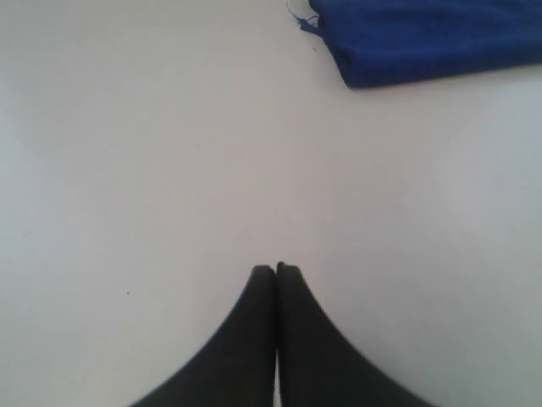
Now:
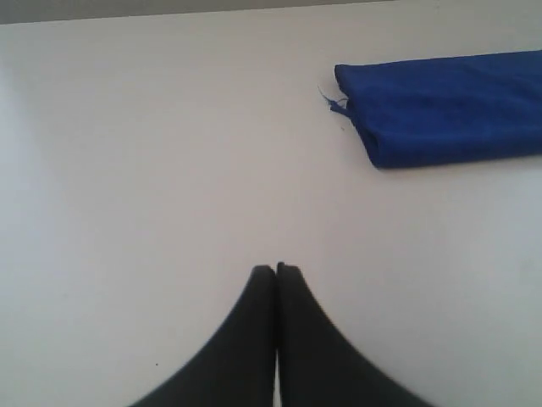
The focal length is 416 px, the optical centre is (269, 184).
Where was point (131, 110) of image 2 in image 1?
[84, 39]
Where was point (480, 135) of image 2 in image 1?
[457, 47]
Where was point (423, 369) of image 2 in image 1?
[396, 281]
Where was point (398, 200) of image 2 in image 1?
[372, 120]
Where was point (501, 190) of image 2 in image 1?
[477, 104]
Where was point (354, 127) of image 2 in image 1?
[326, 47]
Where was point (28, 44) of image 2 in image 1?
out of view
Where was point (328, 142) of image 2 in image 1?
[299, 64]
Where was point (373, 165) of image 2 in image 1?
[347, 86]
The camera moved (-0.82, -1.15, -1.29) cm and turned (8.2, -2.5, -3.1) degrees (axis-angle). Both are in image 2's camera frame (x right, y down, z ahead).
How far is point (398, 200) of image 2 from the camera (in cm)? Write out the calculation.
Match in image 1: (372, 120)
Lens distortion: small
Without the rotation = (372, 120) rotated by (-8.2, 2.5, 3.1) degrees = (392, 186)
Disparity in y = 186 − 200 = -14 px
Pixels from centre = 186 − 184 = 2 px
Depth = (focal length × move down − pixels from centre × move ahead) ÷ disparity = (416 × (-1.15) − 2 × (-1.29)) ÷ (-14) = (-478.4 − (-2.58)) ÷ (-14) = -475.82 ÷ (-14) = 34.0 cm
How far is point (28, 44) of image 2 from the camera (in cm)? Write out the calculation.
Match in image 1: out of view, so can't triangulate
Depth ≈ 59.5 cm
